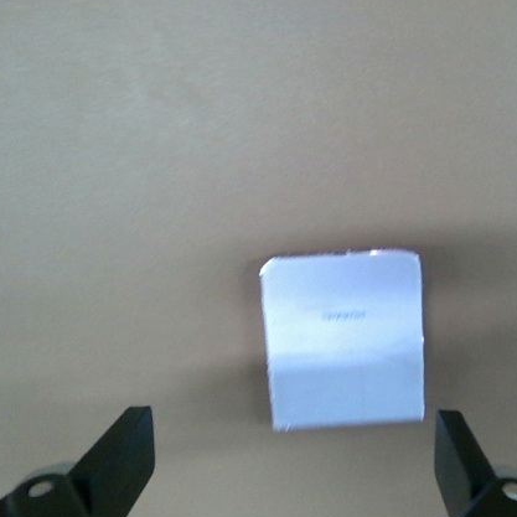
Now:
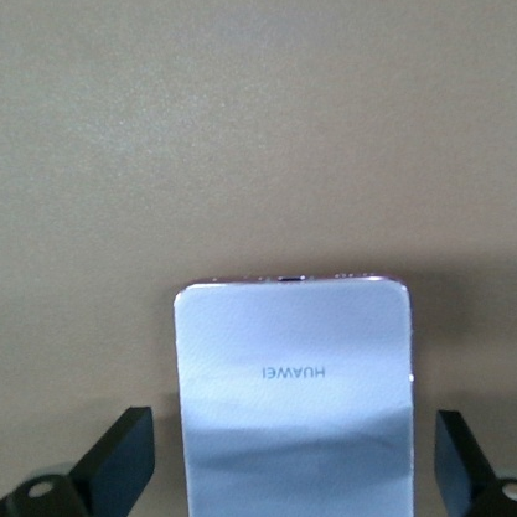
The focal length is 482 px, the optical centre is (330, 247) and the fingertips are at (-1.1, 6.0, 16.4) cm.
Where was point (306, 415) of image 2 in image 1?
[352, 343]
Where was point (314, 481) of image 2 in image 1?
[357, 388]
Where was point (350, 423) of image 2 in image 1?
[381, 348]
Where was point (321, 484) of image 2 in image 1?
[362, 390]
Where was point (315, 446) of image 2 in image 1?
[358, 365]
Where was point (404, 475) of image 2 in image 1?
[418, 383]
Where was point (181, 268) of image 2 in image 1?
[258, 246]
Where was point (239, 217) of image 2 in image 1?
[300, 208]
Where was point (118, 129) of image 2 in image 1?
[212, 151]
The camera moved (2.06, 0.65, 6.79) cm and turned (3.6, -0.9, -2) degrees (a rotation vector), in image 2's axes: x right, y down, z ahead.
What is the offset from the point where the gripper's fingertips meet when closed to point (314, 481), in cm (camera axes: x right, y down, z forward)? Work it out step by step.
Match in image 1: (357, 388)
Lens distortion: small
Corrected for the turn = (357, 388) rotated by (-3.6, 0.9, 2) degrees = (360, 423)
Parallax in y = 423 - 481 = -58 px
Pixels from centre = 423 - 247 = 176 px
Depth = (focal length * move down - pixels from centre * move ahead) / parallax = (482 * 0.65 - 176 * 6.79) / (-58) = (313.3 - 1195.04) / (-58) = -881.74 / (-58) = 15.2 cm
Right of the camera = (x - centre x) * depth / focal length = (314 - 330) * 15.2 / 482 = -0.5 cm
Down from the camera = (y - centre y) * depth / focal length = (481 - 247) * 15.2 / 482 = 7.4 cm
Offset = (right, down, depth) - fingertips = (-0.5, 7.4, 15.2) - (-1.1, 6.0, 16.4) = (0.6, 1.4, -1.2) cm
Between the fingers? maybe
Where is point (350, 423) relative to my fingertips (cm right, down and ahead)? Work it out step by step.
Match in image 1: (381, 348)
Lens distortion: small
Corrected for the turn = (381, 348) rotated by (-3.6, 0.9, 2) degrees = (385, 382)
Parallax in y = 382 - 423 = -41 px
Pixels from centre = 382 - 247 = 135 px
Depth = (focal length * move down - pixels from centre * move ahead) / parallax = (482 * 0.65 - 135 * 6.79) / (-41) = (313.3 - 916.65) / (-41) = -603.35 / (-41) = 14.7 cm
Right of the camera = (x - centre x) * depth / focal length = (350 - 330) * 14.7 / 482 = 0.6 cm
Down from the camera = (y - centre y) * depth / focal length = (423 - 247) * 14.7 / 482 = 5.4 cm
Offset = (right, down, depth) - fingertips = (0.6, 5.4, 14.7) - (-1.1, 6.0, 16.4) = (1.7, -0.6, -1.7) cm
Between the fingers? yes
